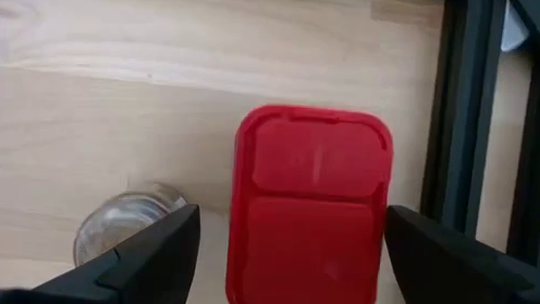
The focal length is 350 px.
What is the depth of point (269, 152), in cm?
10.4
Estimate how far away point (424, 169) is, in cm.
19.0
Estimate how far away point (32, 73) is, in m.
0.170
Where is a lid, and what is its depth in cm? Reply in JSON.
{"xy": [315, 154], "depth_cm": 10.5}
